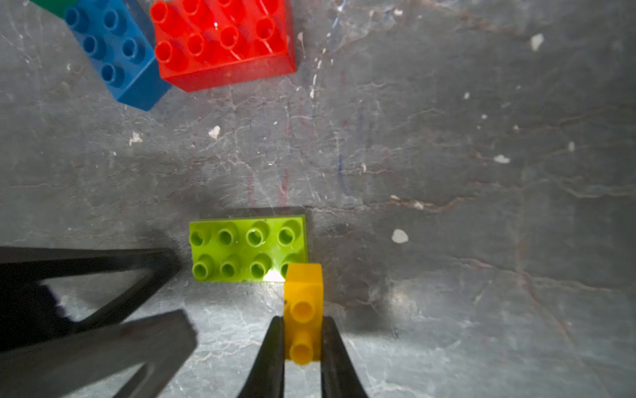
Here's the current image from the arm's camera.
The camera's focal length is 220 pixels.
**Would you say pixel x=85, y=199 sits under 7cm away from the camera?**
No

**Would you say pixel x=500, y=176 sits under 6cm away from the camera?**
No

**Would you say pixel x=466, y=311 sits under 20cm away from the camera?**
Yes

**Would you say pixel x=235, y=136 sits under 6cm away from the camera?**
No

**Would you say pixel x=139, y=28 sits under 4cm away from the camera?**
No

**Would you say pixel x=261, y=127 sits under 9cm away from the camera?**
No

